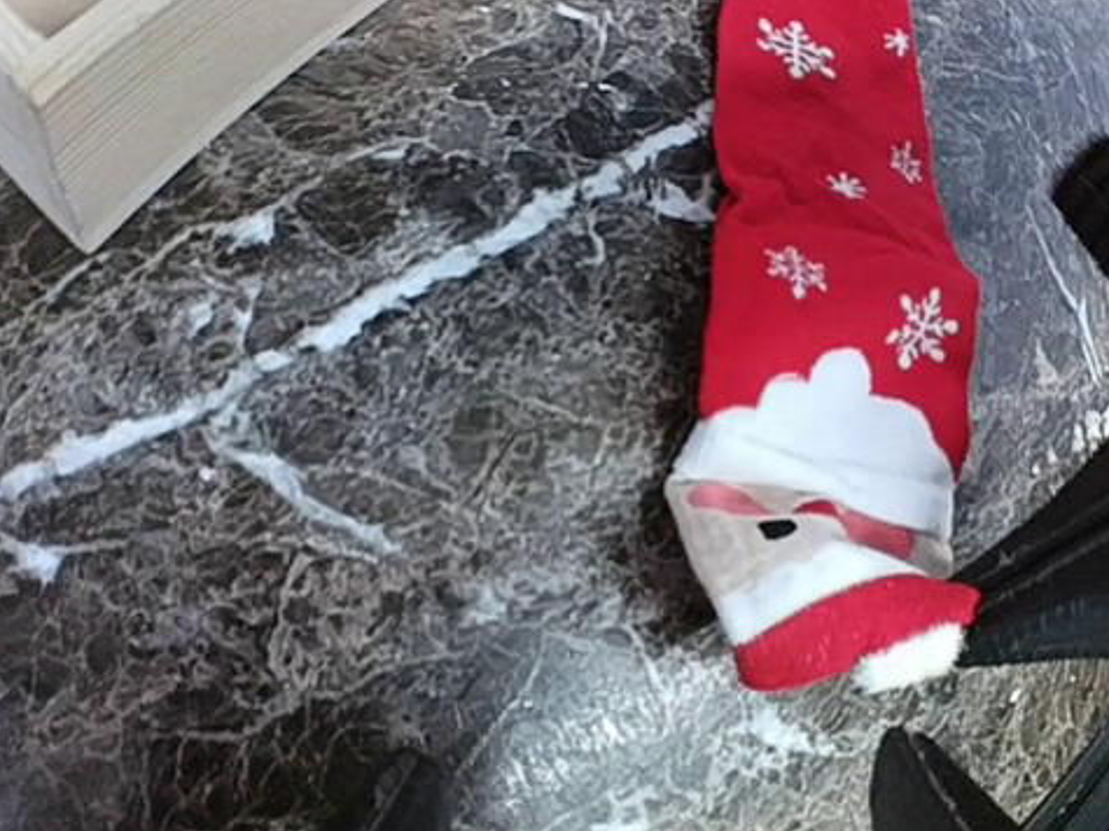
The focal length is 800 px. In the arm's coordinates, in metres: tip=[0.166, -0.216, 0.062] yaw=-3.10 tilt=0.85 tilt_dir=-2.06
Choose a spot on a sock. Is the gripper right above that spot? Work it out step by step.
Sock: pixel (811, 484)
Going straight down, the gripper lands at: (506, 715)
Error right in the picture ≈ 0.059 m
Error up in the picture ≈ 0.045 m
Picture right, in the arm's axes = (cos(yaw), sin(yaw)) = (cos(-3.10), sin(-3.10)) = (-0.999, -0.042)
Picture up, in the arm's axes = (-sin(yaw), cos(yaw)) = (0.042, -0.999)
Move = error right × picture right + error up × picture up = 0.059 × (-0.999, -0.042) + 0.045 × (0.042, -0.999) = (-0.057, -0.047) m
Target = tip + move = (0.166, -0.216) + (-0.057, -0.047) = (0.109, -0.263) m
Length of the move = √((-0.057)² + (-0.047)²) = 0.074 m
Lined up (within 0.02 m)? 0.074 ≥ 0.02, so no
